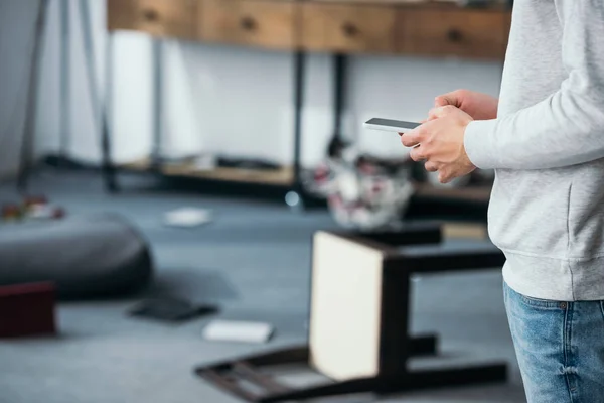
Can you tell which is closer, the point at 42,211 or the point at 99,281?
the point at 99,281

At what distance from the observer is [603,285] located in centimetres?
128

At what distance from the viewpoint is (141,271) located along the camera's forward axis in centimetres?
408

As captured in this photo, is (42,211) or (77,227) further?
(42,211)

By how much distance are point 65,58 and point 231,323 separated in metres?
3.41

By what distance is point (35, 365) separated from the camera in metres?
3.31

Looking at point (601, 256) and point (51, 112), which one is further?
point (51, 112)

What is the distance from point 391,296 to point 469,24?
2269 mm

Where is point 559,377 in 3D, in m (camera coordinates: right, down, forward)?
(0.23, 0.16, 1.30)

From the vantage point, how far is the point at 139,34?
6643 mm

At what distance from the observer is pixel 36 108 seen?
6.82 metres

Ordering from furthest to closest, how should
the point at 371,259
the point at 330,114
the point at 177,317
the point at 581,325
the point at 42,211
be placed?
1. the point at 330,114
2. the point at 42,211
3. the point at 177,317
4. the point at 371,259
5. the point at 581,325

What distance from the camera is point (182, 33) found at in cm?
558

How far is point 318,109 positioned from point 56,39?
140 cm

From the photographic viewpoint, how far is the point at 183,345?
354 centimetres

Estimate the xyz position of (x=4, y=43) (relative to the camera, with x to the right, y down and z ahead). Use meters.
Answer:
(-1.32, -0.70, 6.39)

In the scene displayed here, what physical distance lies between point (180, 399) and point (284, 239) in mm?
2130

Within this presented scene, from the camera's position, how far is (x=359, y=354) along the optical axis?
10.4ft

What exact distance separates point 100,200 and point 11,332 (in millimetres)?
2393

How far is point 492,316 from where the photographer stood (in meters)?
3.95

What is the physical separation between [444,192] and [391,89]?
2.47ft

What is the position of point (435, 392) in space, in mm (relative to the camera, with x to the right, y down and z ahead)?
(295, 422, 3183)

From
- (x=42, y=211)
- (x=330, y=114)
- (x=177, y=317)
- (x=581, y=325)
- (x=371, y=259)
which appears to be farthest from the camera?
(x=330, y=114)
